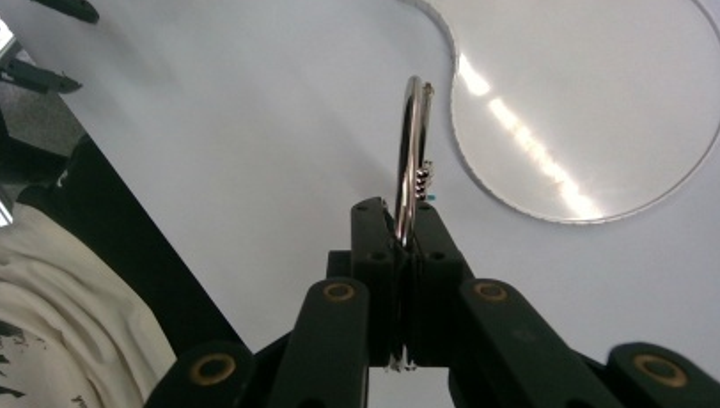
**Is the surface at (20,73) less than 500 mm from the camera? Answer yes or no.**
Yes

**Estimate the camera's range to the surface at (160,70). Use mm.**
Approximately 322 mm

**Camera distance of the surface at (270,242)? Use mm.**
Approximately 317 mm

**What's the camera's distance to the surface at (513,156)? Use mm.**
Approximately 264 mm

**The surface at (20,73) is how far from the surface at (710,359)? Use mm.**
Approximately 495 mm

